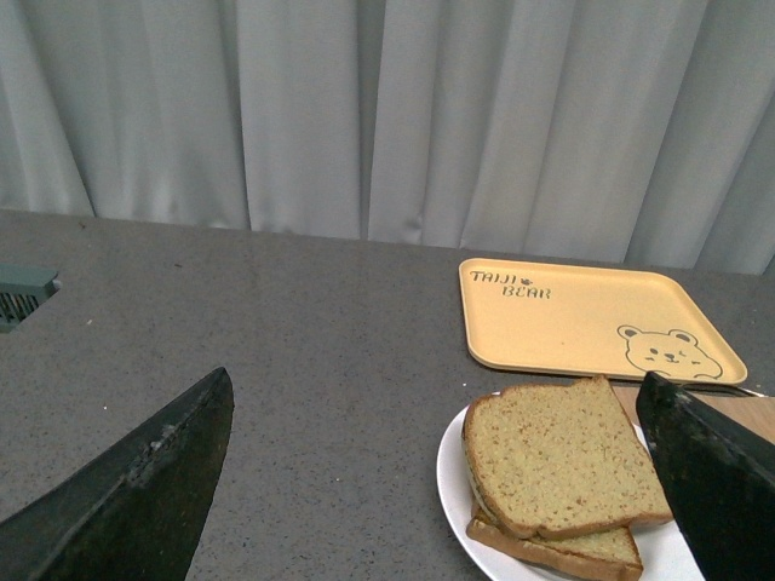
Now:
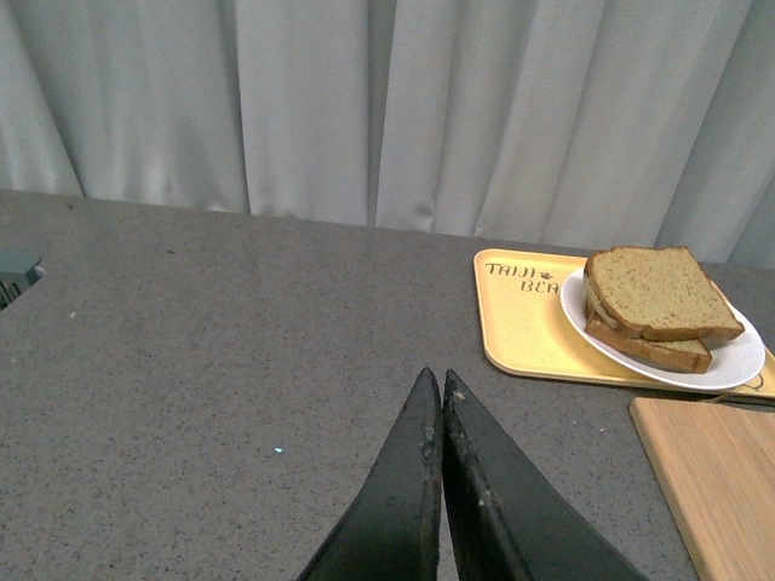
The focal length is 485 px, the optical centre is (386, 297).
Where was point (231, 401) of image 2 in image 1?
[238, 395]
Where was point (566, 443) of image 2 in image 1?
hidden
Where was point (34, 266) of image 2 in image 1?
[52, 280]
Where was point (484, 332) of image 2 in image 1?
[468, 332]
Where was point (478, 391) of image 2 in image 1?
[462, 384]
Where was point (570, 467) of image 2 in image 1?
hidden
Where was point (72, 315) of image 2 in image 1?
[89, 322]
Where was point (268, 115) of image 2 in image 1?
[267, 138]
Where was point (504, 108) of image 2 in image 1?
[483, 129]
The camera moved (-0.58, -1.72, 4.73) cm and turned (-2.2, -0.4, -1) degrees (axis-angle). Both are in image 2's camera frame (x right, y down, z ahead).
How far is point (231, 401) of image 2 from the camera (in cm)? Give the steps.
In image 1: (238, 395)
Lens distortion: small
With the camera's turn undone = (238, 395) rotated by (2.2, 0.4, 1) degrees = (241, 373)
Parallax in y = 373 - 401 = -28 px
Pixels from centre = 373 - 297 = 76 px
Depth = (focal length × move down - pixels from centre × move ahead) / parallax = (485 × (-1.72) - 76 × 4.73) / (-28) = (-834.2 - 359.48) / (-28) = -1193.68 / (-28) = 42.6 cm
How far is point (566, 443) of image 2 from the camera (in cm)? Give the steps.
In image 1: hidden, so can't triangulate
Estimated depth ≈ 41.0 cm
